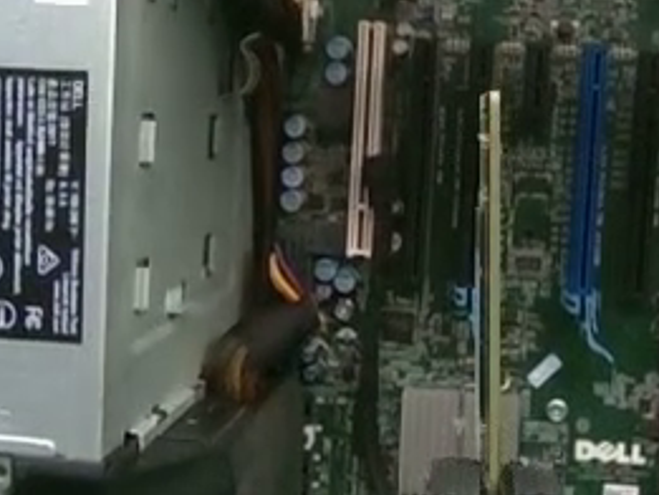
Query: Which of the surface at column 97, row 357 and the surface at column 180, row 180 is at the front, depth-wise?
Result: surface at column 97, row 357
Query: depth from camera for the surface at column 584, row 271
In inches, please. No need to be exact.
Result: 14
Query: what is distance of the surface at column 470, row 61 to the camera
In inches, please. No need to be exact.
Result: 14
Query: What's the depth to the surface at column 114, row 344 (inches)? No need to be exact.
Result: 10
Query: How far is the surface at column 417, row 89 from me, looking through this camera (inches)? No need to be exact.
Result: 14
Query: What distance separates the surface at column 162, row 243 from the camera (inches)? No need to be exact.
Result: 11
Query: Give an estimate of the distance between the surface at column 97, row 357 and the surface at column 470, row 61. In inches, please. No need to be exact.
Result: 7
